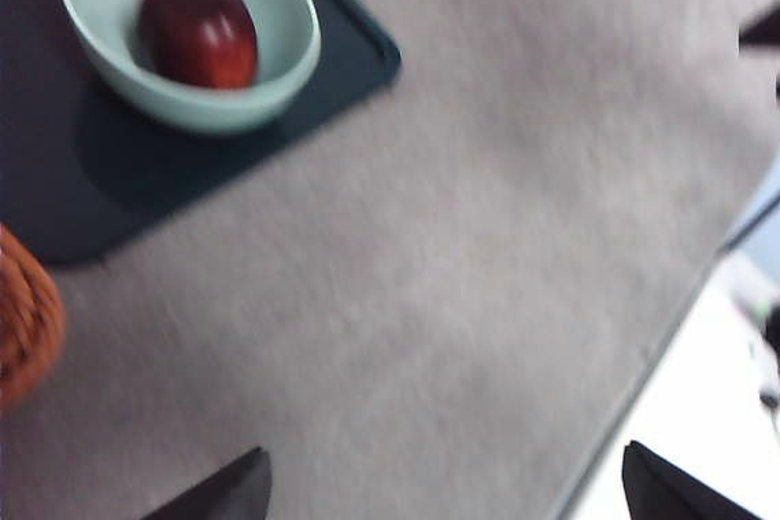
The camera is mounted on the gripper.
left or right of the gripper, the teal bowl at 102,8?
left
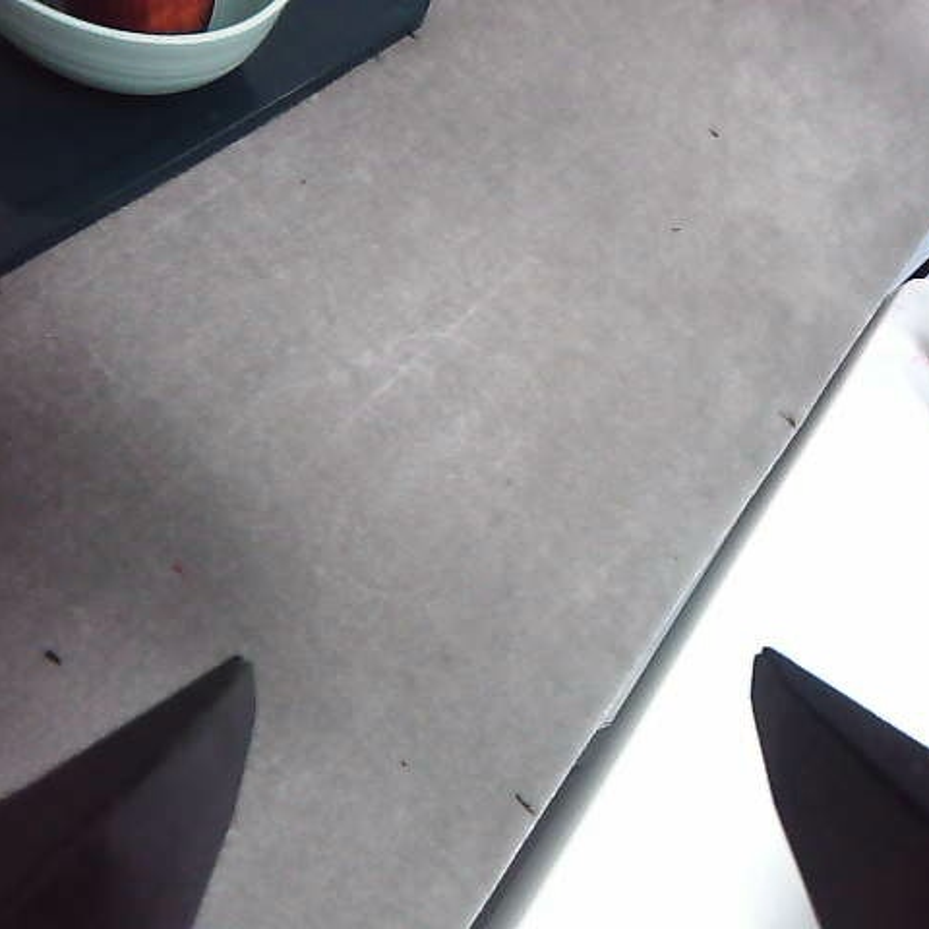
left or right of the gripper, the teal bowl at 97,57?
left
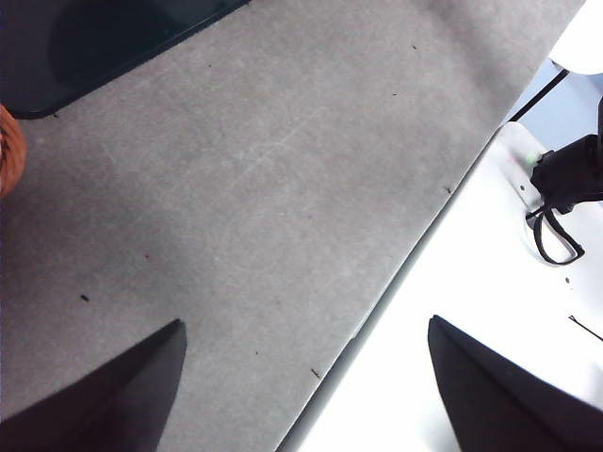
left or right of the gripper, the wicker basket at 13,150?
left
